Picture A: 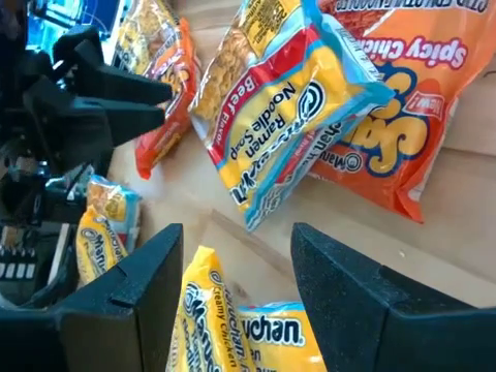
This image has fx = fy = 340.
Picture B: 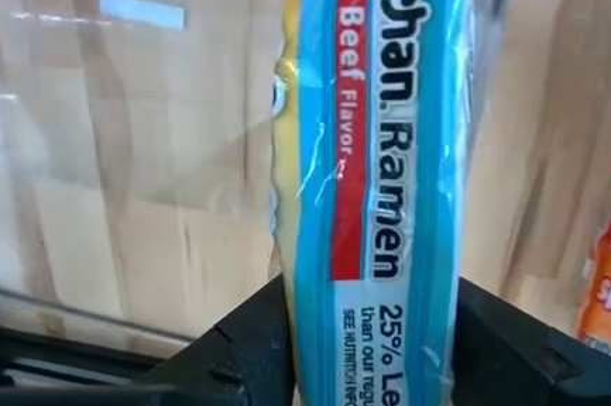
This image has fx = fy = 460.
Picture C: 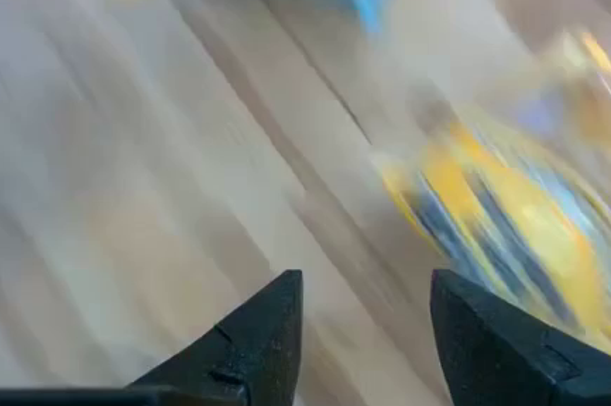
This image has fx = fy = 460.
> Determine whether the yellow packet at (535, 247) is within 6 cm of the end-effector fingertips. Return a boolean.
False
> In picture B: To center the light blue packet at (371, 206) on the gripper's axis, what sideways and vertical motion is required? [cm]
That's 0.4 cm to the left and 3.1 cm up.
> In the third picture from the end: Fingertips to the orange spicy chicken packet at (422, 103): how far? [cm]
11.3 cm, roughly.
